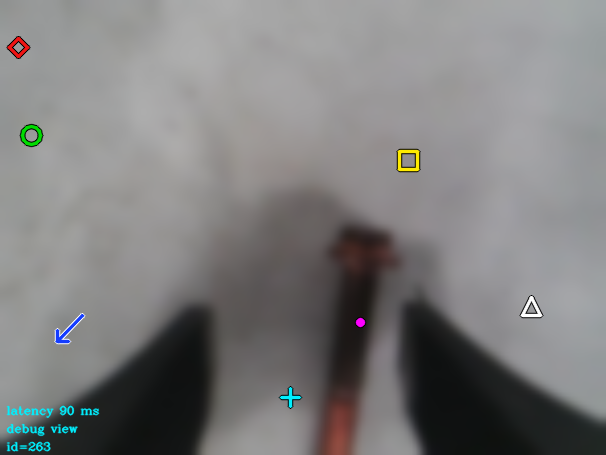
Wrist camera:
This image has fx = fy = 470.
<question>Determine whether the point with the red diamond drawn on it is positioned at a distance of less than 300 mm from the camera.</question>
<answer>yes</answer>
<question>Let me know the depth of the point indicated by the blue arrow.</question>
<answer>128 mm</answer>
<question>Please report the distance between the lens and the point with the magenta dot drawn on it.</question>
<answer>127 mm</answer>
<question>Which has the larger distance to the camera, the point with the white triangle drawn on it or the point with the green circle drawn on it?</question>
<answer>the point with the white triangle drawn on it</answer>
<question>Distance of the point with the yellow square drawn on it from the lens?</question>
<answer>142 mm</answer>
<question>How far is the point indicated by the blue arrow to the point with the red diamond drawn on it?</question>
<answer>80 mm</answer>
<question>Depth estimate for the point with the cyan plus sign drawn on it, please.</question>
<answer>137 mm</answer>
